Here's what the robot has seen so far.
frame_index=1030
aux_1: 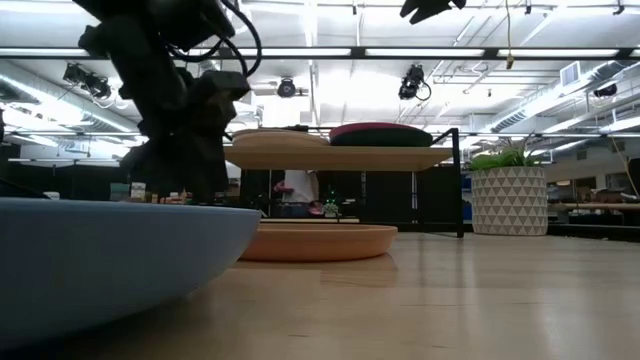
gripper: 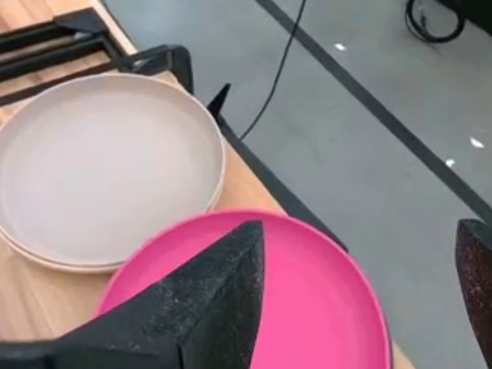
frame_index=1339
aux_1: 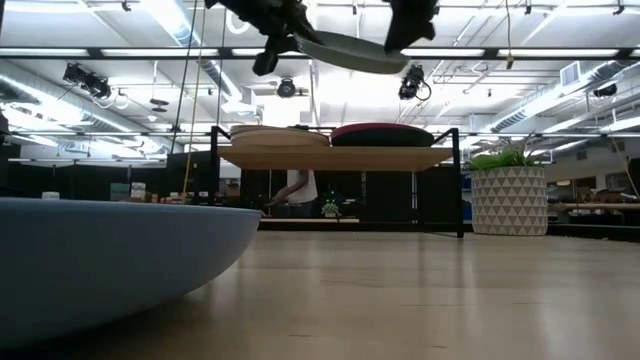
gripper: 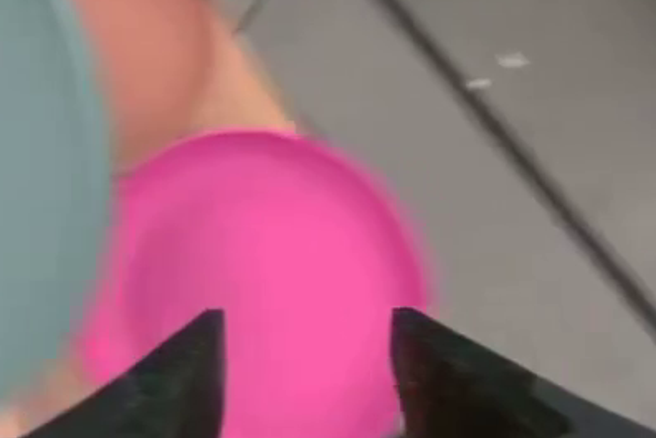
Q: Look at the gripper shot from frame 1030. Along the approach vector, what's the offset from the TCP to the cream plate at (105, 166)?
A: Moving straight along its axis, the tool tip reaches the level of the cream plate at (105, 166) after 31.1cm.
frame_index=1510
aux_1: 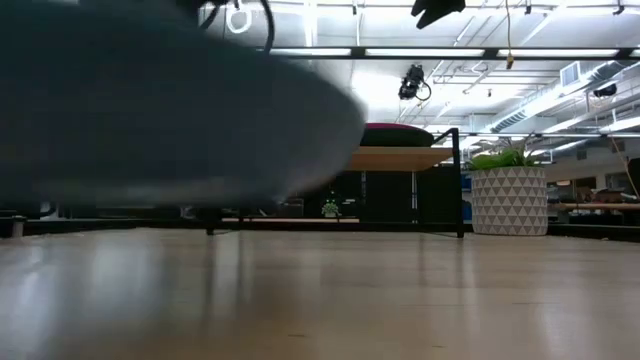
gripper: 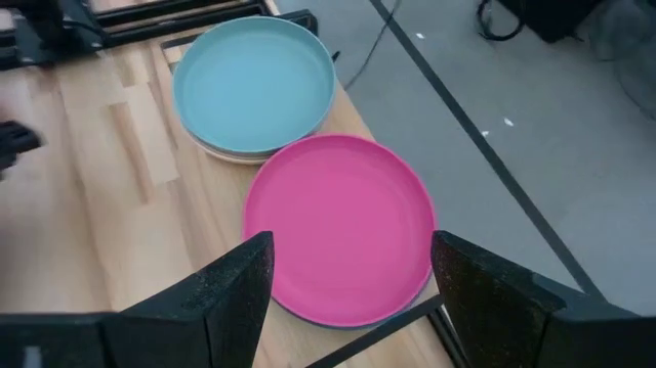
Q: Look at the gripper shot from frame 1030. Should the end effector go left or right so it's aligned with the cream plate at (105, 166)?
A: Relative to my fingers, the cream plate at (105, 166) is on my left.
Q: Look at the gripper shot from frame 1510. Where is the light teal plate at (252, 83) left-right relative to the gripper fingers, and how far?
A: The left-right offset of the light teal plate at (252, 83) with respect to the end effector is 10.2cm left.
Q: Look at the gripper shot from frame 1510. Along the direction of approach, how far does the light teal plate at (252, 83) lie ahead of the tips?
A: The along-axis distance from the fingertips to the light teal plate at (252, 83) works out to 32.9cm.
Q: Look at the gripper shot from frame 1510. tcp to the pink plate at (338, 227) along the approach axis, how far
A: The pink plate at (338, 227) lies ahead of the gripper tips, along the gripper axis, by 22.2cm.
